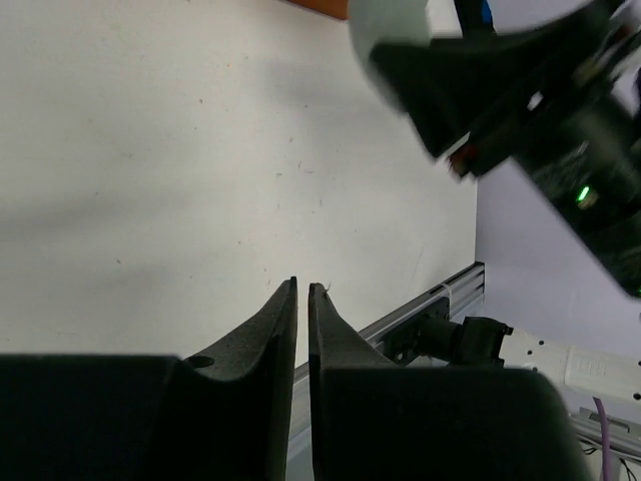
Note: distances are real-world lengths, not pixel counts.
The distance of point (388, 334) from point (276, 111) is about 35.2 cm.
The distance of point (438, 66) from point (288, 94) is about 20.4 cm.
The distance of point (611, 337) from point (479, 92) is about 72.4 cm.
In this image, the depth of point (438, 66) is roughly 21.4 cm.
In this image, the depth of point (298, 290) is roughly 13.0 cm.
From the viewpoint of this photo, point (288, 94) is 38.8 cm away.
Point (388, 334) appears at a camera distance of 57.0 cm.
